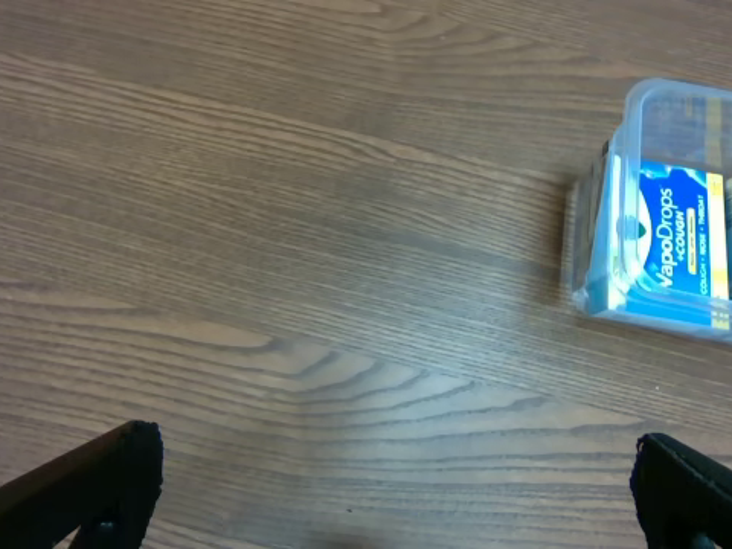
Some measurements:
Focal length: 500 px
Fingers up or down in cam image for the container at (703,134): up
sideways offset of the container from fingertips (inches; positive means left): -8
forward end effector travel left to the container (inches): 10
